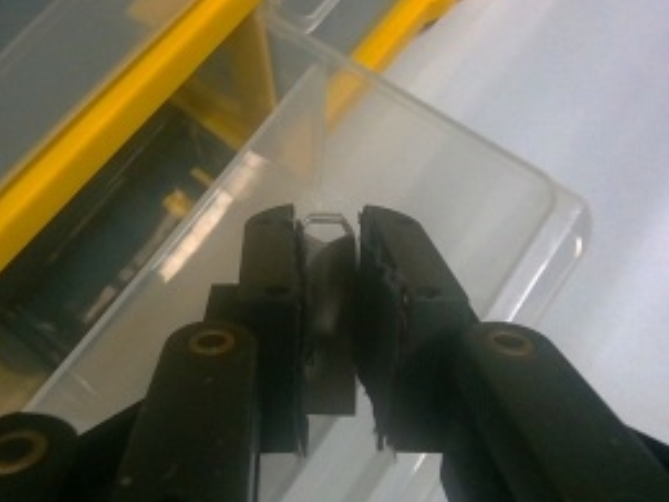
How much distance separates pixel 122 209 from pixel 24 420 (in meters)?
0.173

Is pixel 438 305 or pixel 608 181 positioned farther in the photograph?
pixel 608 181

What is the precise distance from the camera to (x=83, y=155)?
11.7 cm

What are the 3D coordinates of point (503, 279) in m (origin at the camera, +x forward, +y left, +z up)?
(0.126, -0.036, -0.006)

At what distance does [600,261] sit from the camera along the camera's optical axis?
234 millimetres

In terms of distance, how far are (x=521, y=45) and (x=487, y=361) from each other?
0.236 meters

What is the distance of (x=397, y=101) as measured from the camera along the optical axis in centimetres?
13.9

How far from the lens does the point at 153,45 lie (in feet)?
0.398

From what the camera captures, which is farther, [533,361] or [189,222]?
[189,222]

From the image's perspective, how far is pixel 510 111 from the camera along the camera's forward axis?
256mm

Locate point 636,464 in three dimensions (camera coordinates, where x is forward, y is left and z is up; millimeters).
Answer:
(56, -28, -20)

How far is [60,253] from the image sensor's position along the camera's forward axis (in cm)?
21.2

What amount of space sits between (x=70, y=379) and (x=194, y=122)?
135 millimetres

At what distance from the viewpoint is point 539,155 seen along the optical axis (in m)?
0.249

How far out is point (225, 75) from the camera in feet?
0.630

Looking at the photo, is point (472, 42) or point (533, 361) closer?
point (533, 361)

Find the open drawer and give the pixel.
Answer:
(425, 186)

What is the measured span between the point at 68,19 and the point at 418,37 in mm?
198
